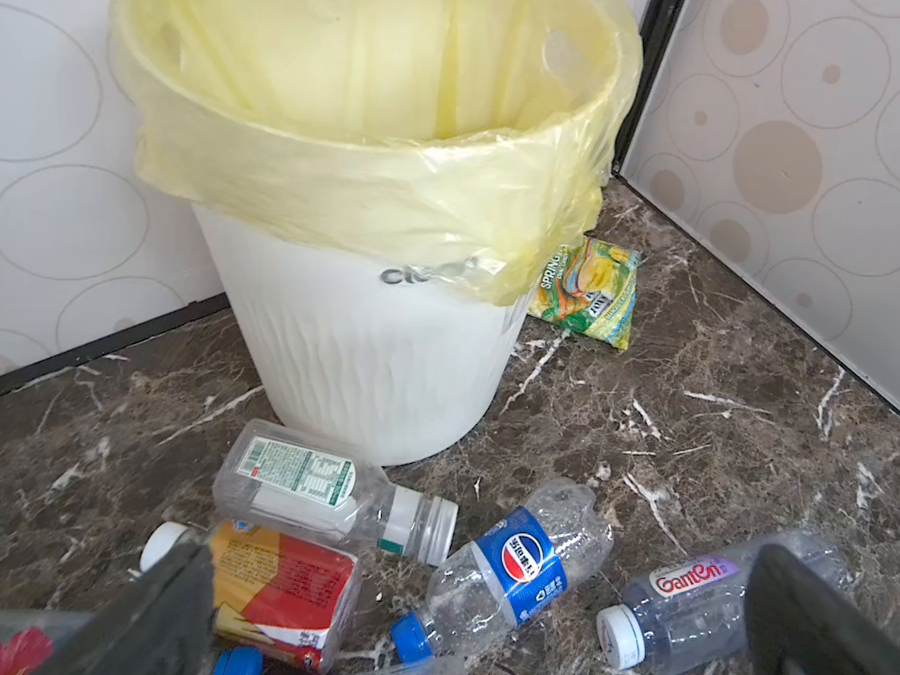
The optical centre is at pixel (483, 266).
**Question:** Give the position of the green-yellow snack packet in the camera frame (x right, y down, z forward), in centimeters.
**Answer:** (10.6, 2.4, 54.3)

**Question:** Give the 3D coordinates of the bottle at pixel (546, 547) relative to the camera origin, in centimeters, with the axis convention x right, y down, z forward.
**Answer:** (4.4, 16.9, 34.8)

